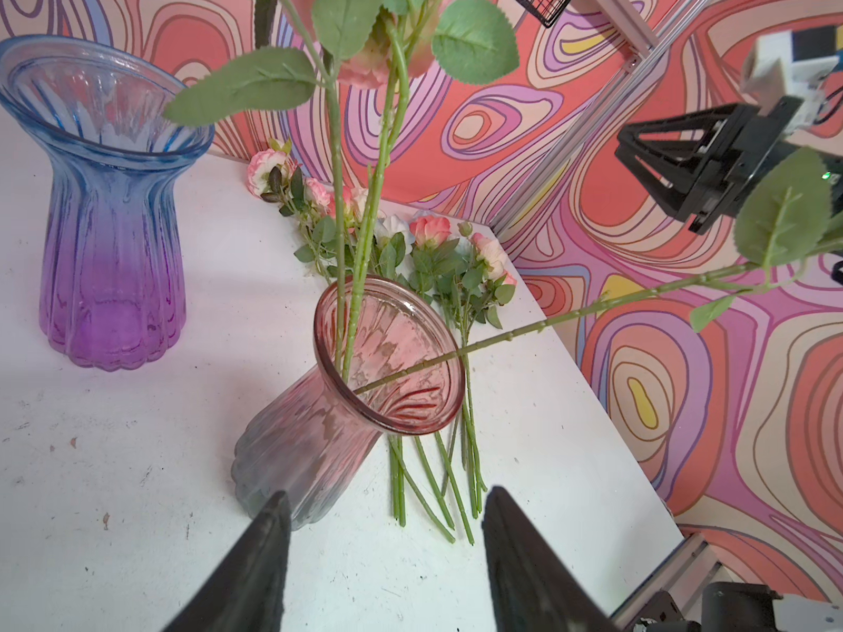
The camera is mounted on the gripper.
Your fingertips get to the vase at (x=85, y=97) if you move the hand eighteen centimetres left, ten centimetres up and nineteen centimetres forward.
